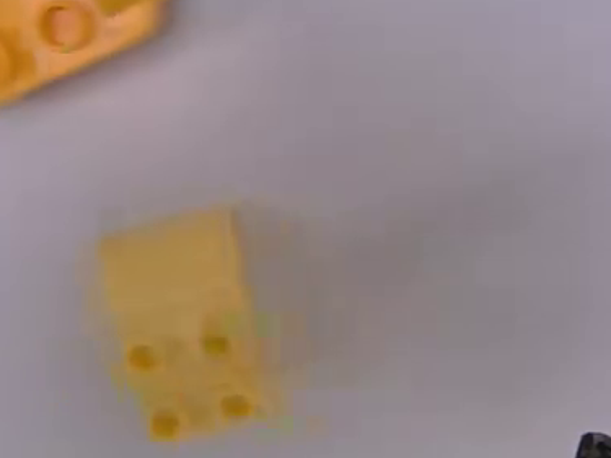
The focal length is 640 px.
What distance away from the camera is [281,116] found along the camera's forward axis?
14.5cm

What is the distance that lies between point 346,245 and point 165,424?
59mm

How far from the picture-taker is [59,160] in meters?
0.144

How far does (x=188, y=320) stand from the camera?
136mm

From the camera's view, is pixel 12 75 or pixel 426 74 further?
pixel 426 74

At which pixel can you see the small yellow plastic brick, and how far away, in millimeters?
(176, 321), 136 millimeters

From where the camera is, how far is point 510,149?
0.151 metres

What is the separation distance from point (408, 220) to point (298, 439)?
6.5 centimetres

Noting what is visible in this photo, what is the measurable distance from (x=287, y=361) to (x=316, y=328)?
0.012 metres

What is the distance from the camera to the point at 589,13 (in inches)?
5.65

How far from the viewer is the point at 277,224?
152 mm

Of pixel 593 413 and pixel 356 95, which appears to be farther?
pixel 593 413

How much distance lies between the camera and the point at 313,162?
0.487 ft

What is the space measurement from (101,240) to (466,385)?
0.099m

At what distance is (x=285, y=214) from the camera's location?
15.2 centimetres

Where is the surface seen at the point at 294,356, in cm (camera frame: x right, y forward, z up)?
(-0.3, 16.2, -3.2)

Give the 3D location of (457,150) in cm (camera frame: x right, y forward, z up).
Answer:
(3.4, 15.0, 1.8)

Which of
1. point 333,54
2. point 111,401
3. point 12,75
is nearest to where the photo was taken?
point 12,75
